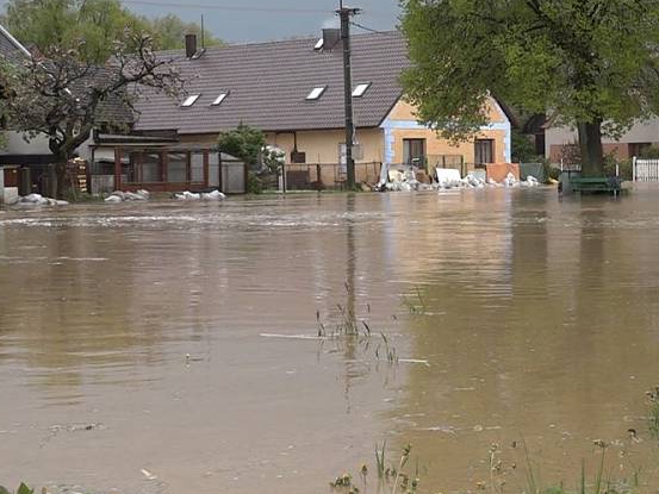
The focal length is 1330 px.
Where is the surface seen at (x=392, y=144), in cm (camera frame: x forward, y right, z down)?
(6435, 306, -496)

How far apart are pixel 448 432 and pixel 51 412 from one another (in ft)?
7.41

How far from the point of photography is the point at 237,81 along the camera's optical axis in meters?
69.5

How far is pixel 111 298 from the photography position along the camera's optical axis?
43.7 ft

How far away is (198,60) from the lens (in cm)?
7303

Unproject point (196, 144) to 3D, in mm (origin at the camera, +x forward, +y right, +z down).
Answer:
(59572, -5948, -4571)

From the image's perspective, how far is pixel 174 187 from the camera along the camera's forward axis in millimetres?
50576

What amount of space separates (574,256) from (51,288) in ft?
23.1

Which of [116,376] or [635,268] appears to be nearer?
[116,376]

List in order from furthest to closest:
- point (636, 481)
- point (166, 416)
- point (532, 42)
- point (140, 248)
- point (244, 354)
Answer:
point (532, 42) > point (140, 248) > point (244, 354) > point (166, 416) > point (636, 481)

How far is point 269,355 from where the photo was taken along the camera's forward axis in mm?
9413

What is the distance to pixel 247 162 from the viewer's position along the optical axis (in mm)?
54524

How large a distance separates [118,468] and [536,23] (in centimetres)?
4064

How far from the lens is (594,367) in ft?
28.7

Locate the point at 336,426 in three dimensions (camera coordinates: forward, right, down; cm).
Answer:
(706, 4, 95)

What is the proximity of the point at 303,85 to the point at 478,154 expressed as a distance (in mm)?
10334

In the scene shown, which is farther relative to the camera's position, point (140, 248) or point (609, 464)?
point (140, 248)

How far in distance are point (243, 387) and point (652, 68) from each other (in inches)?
1611

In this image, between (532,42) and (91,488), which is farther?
(532,42)

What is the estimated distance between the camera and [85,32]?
79.4m

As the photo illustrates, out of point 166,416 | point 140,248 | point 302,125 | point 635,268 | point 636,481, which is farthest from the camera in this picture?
point 302,125

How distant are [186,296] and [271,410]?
5.92 meters

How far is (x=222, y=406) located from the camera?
764 centimetres
